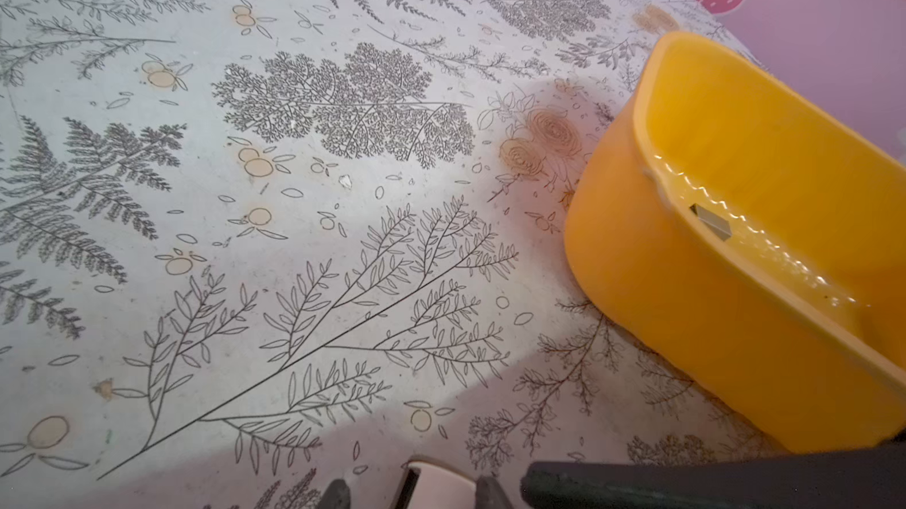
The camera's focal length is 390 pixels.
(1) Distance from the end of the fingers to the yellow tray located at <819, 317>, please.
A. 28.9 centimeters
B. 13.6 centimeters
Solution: B
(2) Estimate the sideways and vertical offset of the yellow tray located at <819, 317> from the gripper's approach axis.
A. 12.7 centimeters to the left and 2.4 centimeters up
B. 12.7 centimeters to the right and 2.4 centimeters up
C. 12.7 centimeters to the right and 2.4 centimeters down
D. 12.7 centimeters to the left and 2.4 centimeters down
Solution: B
